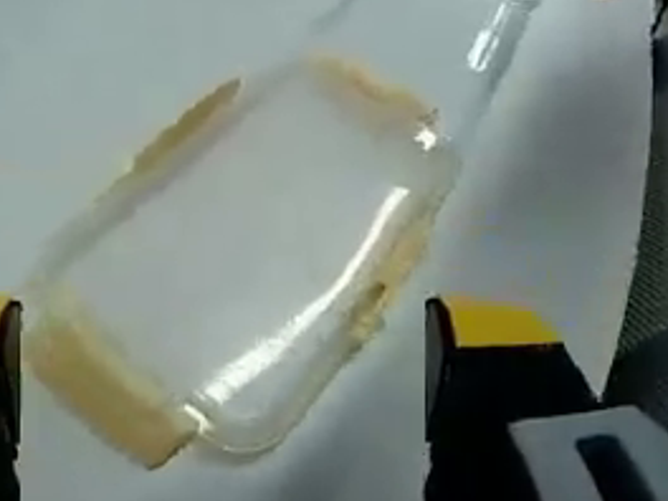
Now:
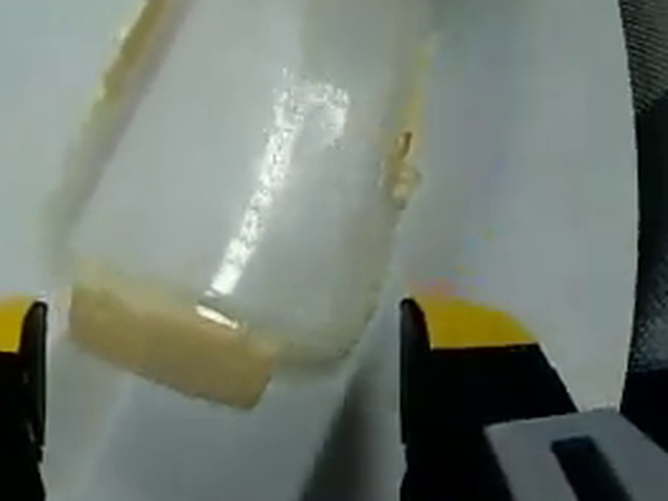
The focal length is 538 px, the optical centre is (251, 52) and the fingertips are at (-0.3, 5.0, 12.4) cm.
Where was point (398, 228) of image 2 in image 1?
[348, 365]
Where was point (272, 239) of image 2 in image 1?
[227, 335]
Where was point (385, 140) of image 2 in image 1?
[362, 285]
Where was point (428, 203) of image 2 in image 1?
[384, 352]
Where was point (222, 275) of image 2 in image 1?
[170, 349]
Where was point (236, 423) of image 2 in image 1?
[142, 480]
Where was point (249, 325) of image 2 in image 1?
[177, 397]
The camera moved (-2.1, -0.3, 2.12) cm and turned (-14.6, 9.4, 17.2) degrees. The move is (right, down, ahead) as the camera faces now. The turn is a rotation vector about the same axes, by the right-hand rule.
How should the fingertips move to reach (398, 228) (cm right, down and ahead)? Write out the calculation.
Match in image 1: (348, 365)
Lens distortion: too large to triangulate
Estimated depth ≈ 17.0 cm
Right of the camera ≈ 5.0 cm
Down from the camera ≈ 6.0 cm
Offset = (right, down, depth) - fingertips = (5.0, 6.0, 17.0) - (-0.3, 5.0, 12.4) = (5.3, 1.0, 4.6) cm
Between the fingers? no
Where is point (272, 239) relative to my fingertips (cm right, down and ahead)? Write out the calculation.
Match in image 1: (227, 335)
Lens distortion: too large to triangulate
Estimated depth ≈ 16.7 cm
Right of the camera ≈ 0.7 cm
Down from the camera ≈ 6.0 cm
Offset = (right, down, depth) - fingertips = (0.7, 6.0, 16.7) - (-0.3, 5.0, 12.4) = (1.0, 1.0, 4.3) cm
Between the fingers? no
